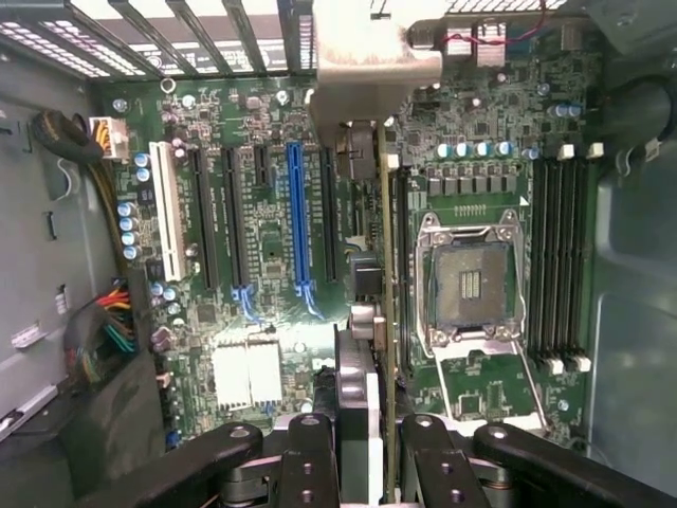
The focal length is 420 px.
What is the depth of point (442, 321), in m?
0.289
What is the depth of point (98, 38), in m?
0.182
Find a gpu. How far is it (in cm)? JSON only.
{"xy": [360, 370], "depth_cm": 12.4}
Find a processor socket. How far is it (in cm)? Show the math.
Location: (471, 280)
Opposite edges: (468, 225), (470, 351)
Size in the image = √((470 − 468)² + (351 − 225)²) = 126 px
True size ≈ 8.6 cm
Depth = focal length × true size / size in the image = 420 × 8.6 / 126 = 28.7 cm
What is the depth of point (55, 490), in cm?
16.5
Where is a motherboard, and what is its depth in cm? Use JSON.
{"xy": [264, 159], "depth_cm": 25.6}
